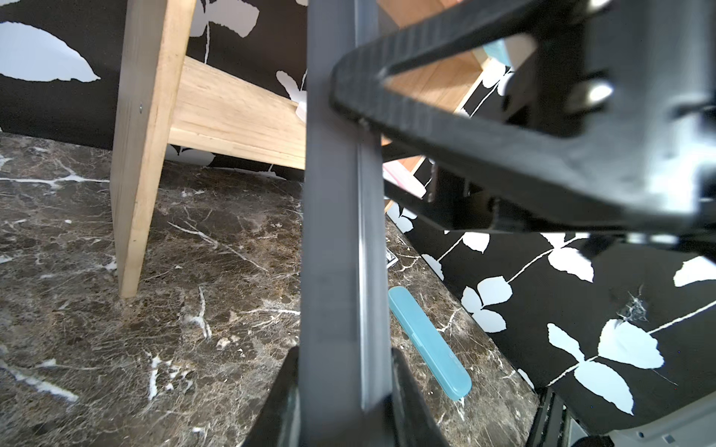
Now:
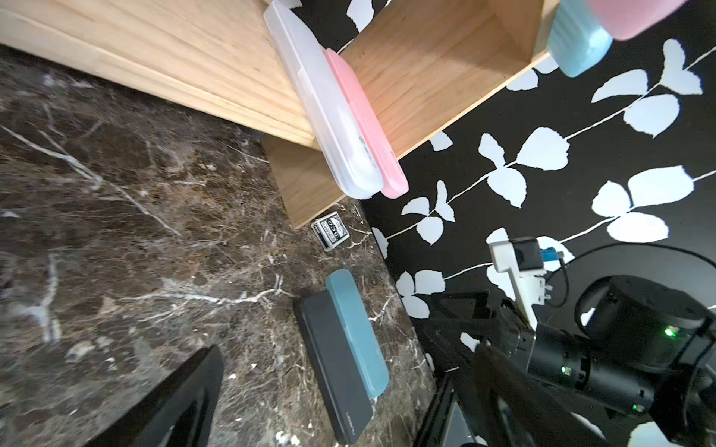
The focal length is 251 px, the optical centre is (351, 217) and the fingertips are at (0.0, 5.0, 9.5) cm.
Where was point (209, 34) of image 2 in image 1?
[271, 128]
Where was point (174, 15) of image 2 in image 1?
[255, 124]
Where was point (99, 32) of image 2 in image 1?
[231, 136]
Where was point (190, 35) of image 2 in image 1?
[265, 130]
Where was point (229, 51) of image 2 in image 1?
[282, 133]
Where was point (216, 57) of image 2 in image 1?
[276, 137]
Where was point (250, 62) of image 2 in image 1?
[294, 135]
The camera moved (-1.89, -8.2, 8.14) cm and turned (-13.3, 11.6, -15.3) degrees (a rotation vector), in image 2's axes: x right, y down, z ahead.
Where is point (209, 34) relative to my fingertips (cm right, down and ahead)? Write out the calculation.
Match in image 1: (271, 128)
Lens distortion: small
Without the rotation = (271, 128) rotated by (13.3, -11.6, 15.3) degrees = (237, 12)
Parallax in x = 237 − 209 = 28 px
Pixels from centre = 237 − 351 = -114 px
Depth = (focal length × move right − pixels from centre × move ahead) ÷ parallax = (251 × (-1.89) − (-114) × 8.14) ÷ 28 = (-474.39 − (-927.96)) ÷ 28 = 453.57 ÷ 28 = 16.2 cm
Right of the camera ≈ -9.2 cm
Down from the camera ≈ -11.0 cm
Offset = (right, down, depth) − fingertips = (-9.2, -11.0, 16.2) − (0.0, 5.0, 9.5) = (-9.2, -16.0, 6.7) cm
Is that point where the fingertips would close? no
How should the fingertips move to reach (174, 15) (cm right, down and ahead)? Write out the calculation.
Match in image 1: (255, 124)
Lens distortion: small
Without the rotation = (255, 124) rotated by (13.3, -11.6, 15.3) degrees = (217, -2)
Parallax in x = 217 − 174 = 43 px
Pixels from centre = 217 − 351 = -134 px
Depth = (focal length × move right − pixels from centre × move ahead) ÷ parallax = (251 × (-1.89) − (-134) × 8.14) ÷ 43 = (-474.39 − (-1090.76)) ÷ 43 = 616.37 ÷ 43 = 14.3 cm
Right of the camera ≈ -10.1 cm
Down from the camera ≈ -10.8 cm
Offset = (right, down, depth) − fingertips = (-10.1, -10.8, 14.3) − (0.0, 5.0, 9.5) = (-10.1, -15.8, 4.8) cm
Is that point where the fingertips would close? no
